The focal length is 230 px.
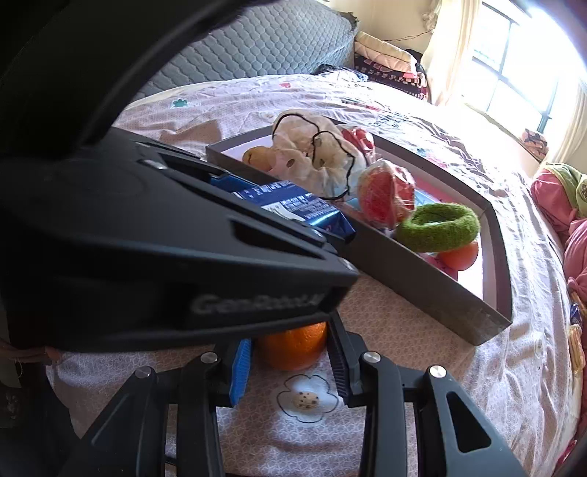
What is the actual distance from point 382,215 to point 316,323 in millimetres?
121

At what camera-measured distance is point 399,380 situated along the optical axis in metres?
0.06

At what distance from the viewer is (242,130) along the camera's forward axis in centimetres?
29.6

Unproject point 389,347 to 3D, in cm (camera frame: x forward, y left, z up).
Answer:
(12.0, -5.9, -5.5)

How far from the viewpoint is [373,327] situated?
0.13 meters

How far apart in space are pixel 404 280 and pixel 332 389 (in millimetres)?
84

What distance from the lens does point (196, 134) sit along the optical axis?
28.0cm

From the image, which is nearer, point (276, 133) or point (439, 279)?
point (439, 279)

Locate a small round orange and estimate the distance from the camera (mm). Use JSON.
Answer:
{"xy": [294, 345], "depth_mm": 98}

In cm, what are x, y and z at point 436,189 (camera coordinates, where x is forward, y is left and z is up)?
(25.8, -20.4, 9.5)

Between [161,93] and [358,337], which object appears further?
[161,93]

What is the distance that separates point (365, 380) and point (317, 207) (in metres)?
0.09

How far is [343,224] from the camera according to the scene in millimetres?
127

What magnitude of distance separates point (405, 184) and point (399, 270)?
0.199 ft

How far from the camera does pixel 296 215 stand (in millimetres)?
114

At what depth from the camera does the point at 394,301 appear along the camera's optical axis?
0.463 feet

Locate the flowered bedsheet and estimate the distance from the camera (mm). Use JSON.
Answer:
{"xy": [416, 342], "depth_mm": 122}

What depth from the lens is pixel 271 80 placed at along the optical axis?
552 mm

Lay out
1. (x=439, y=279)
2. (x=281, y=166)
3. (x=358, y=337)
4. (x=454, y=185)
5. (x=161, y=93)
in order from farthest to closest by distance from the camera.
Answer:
(x=161, y=93), (x=454, y=185), (x=281, y=166), (x=439, y=279), (x=358, y=337)
